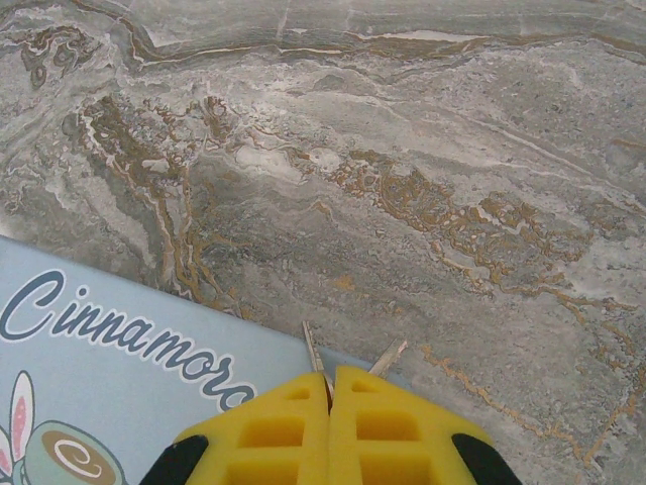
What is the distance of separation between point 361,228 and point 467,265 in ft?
0.169

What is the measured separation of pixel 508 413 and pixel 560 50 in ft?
0.611

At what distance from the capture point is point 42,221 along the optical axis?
21.4 cm

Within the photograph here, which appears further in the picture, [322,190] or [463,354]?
[322,190]

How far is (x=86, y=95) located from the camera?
0.778 feet

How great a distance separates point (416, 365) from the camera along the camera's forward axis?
0.556 feet

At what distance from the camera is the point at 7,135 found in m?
0.235

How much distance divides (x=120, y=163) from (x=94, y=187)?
1.9 centimetres

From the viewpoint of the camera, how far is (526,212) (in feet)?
0.603

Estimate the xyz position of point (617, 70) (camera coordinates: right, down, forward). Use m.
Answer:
(0.150, -0.089, 0.200)

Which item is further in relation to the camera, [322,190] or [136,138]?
[136,138]

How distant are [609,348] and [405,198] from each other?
0.107m

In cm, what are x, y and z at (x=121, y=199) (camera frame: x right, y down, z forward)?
(-11.0, -2.3, 21.2)

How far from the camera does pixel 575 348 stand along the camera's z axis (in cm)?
16.4

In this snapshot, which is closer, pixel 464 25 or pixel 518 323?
pixel 518 323

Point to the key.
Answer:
(315, 352)

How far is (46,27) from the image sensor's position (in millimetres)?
259

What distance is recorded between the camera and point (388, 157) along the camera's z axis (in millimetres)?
201
